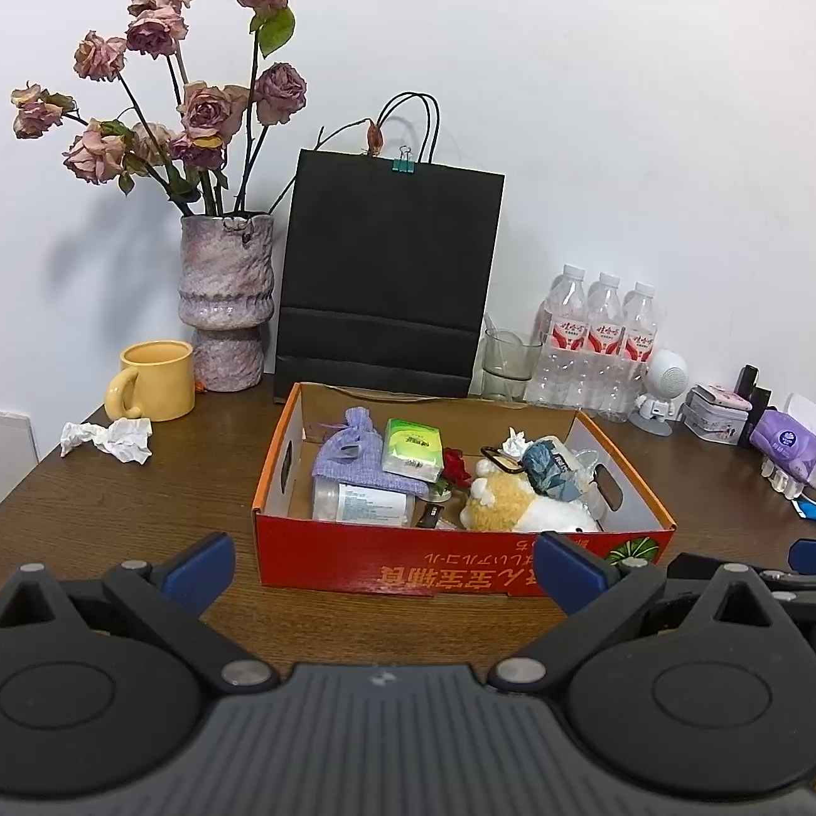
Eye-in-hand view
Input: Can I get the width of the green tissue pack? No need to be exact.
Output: 2 inches
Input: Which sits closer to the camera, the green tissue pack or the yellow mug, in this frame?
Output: The green tissue pack
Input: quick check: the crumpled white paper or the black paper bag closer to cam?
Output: The crumpled white paper
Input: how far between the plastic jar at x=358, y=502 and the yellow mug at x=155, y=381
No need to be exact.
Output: 12 inches
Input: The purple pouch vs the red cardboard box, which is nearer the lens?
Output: The red cardboard box
